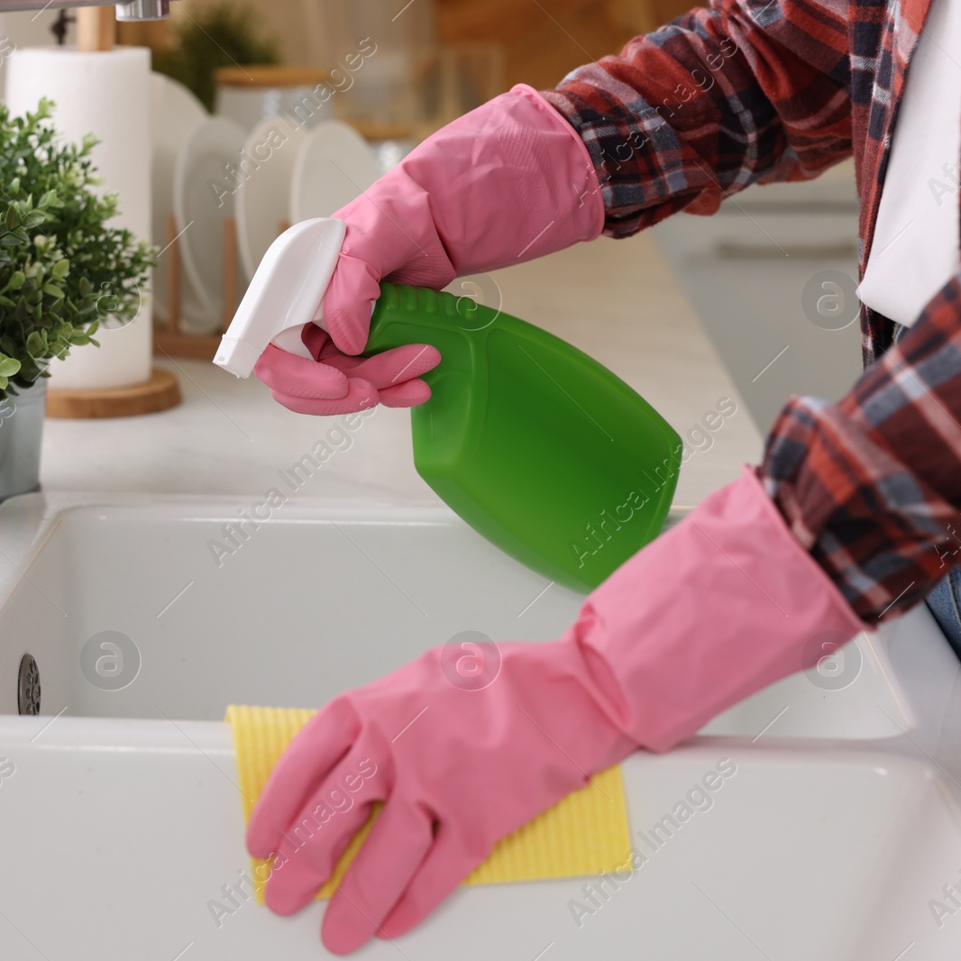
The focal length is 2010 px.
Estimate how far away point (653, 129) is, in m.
1.050
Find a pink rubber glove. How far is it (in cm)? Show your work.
Pixel: (444, 235)
Endpoints: (277, 399), (565, 120)
Apparent size = sqrt((565 - 277)^2 + (399 - 120)^2) = 401 px
Physical size: about 20.6 cm
Depth = focal length * physical size / apparent size = 2010 * 20.6 / 401 = 103.3 cm
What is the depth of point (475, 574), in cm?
109.2
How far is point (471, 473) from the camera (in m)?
1.022
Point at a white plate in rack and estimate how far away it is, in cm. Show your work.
Pixel: (163, 165)
Endpoints: (158, 315), (175, 81)
Apparent size = sqrt((175 - 158)^2 + (315 - 81)^2) = 235 px
Physical size: about 18.8 cm
Depth = focal length * physical size / apparent size = 2010 * 18.8 / 235 = 160.8 cm
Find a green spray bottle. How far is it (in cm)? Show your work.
Pixel: (493, 413)
Endpoints: (264, 257), (658, 529)
Apparent size = sqrt((658 - 264)^2 + (529 - 257)^2) = 479 px
Physical size: about 24.6 cm
Depth = focal length * physical size / apparent size = 2010 * 24.6 / 479 = 103.2 cm
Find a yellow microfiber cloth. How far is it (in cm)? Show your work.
Pixel: (512, 858)
Endpoints: (238, 764), (630, 853)
Apparent size = sqrt((630 - 238)^2 + (853 - 764)^2) = 402 px
Physical size: about 16.6 cm
Depth = focal length * physical size / apparent size = 2010 * 16.6 / 402 = 83.0 cm
